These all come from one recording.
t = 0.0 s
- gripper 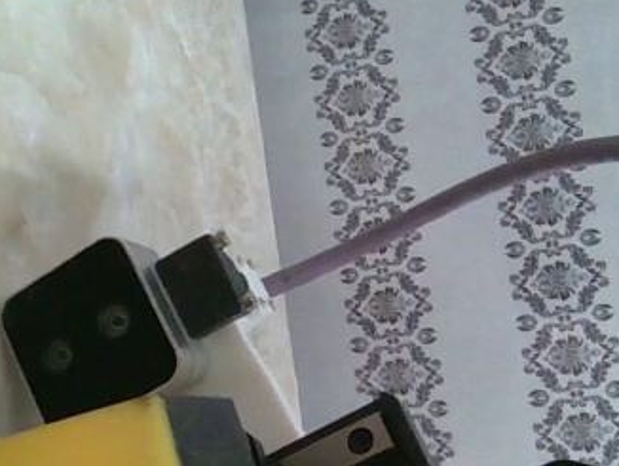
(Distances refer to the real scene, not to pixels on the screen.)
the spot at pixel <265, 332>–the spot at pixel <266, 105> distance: 10.0 inches
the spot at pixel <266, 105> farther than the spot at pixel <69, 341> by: 19.6 inches
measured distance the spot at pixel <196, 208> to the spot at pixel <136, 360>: 8.3 inches
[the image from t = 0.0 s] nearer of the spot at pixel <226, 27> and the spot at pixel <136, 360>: The spot at pixel <136, 360>
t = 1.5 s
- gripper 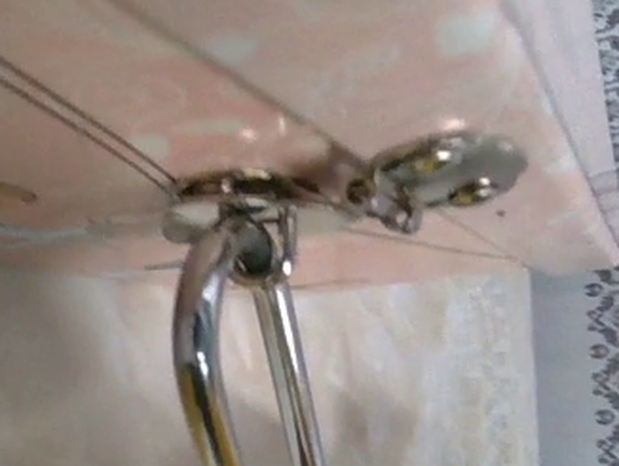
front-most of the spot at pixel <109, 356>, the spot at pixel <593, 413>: The spot at pixel <109, 356>
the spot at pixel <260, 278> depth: 3.2 inches
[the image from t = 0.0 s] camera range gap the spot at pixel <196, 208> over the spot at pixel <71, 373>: 8.0 inches
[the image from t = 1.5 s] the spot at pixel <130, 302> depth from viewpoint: 5.8 inches
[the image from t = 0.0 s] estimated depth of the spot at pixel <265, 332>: 19.8 inches
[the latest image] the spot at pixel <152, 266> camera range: 5.2 inches
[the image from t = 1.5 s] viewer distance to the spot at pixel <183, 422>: 6.2 inches
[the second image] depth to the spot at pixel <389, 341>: 11.8 inches
